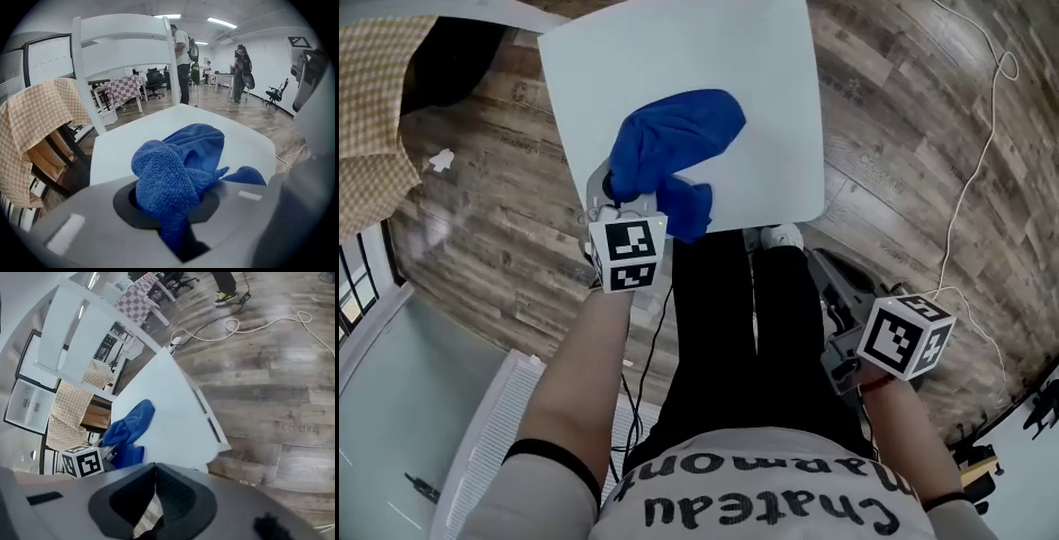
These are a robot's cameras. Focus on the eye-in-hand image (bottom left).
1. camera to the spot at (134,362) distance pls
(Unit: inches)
I'd estimate 67.0 inches.
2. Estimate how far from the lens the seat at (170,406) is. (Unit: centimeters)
Maybe 26.9 centimeters.
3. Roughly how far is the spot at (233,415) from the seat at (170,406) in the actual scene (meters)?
Best guess: 0.451 meters.
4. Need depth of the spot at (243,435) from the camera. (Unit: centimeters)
About 47.2 centimeters from the camera.
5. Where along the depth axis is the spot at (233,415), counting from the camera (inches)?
21.3 inches.
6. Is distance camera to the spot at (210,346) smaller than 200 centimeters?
Yes.
